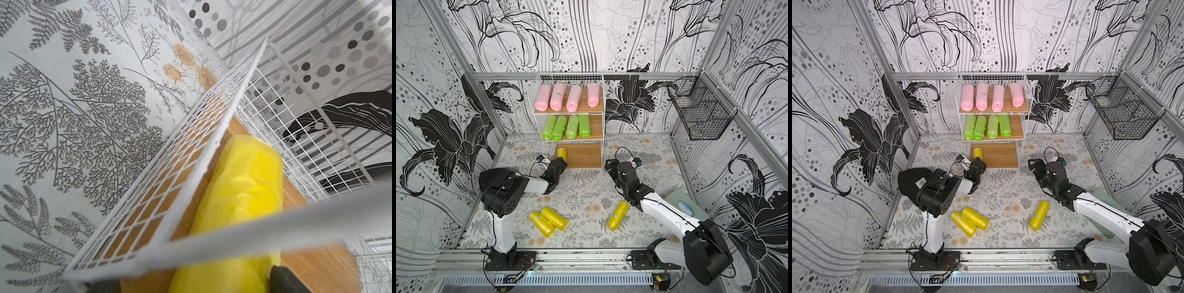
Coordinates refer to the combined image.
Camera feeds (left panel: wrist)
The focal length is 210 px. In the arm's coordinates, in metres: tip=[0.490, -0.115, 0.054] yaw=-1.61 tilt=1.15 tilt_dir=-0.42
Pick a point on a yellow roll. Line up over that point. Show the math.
Yellow roll: at (244, 188)
Going straight down, the gripper lands at: (193, 276)
Error right in the image: about 0.023 m
Error up in the image: about 0.041 m
Image right, in the arm's axes = (cos(yaw), sin(yaw)) = (cos(-1.61), sin(-1.61)) = (-0.039, -0.999)
Image up, in the arm's axes = (-sin(yaw), cos(yaw)) = (0.999, -0.039)
Move = error right * image right + error up * image up = 0.023 * (-0.039, -0.999) + 0.041 * (0.999, -0.039) = (0.040, -0.025) m
Goal = tip + move = (0.490, -0.115) + (0.040, -0.025) = (0.530, -0.140) m
Distance to move = sqrt(0.040^2 + (-0.025)^2) = 0.047 m
Lined up before the move (within 0.02 m)? 0.047 >= 0.02, so no
